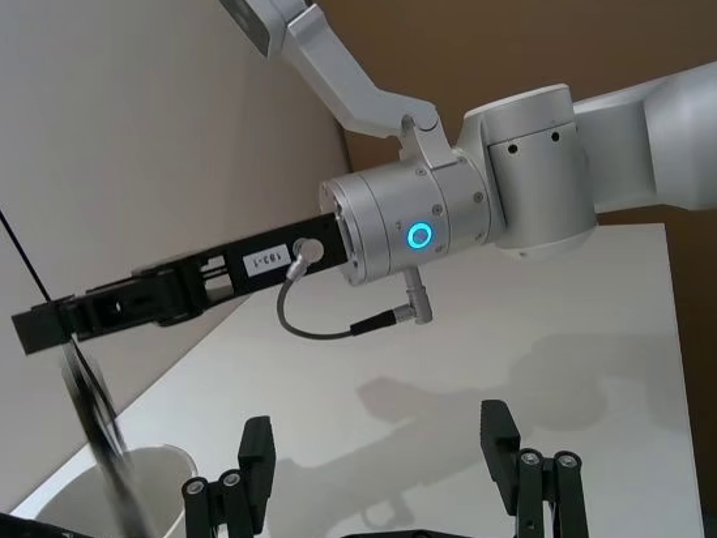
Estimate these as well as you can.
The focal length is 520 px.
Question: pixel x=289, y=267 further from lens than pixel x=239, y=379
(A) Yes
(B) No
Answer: (B) No

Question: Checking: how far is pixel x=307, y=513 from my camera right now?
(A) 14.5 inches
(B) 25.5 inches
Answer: (A) 14.5 inches

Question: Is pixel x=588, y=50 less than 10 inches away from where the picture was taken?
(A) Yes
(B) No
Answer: (B) No

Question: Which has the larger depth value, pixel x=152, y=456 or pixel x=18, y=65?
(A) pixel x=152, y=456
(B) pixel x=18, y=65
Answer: (B) pixel x=18, y=65

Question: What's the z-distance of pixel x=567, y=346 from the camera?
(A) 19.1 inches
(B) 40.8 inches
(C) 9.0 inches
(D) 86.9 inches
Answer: (A) 19.1 inches

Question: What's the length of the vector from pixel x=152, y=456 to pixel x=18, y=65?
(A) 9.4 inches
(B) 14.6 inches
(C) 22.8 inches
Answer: (B) 14.6 inches

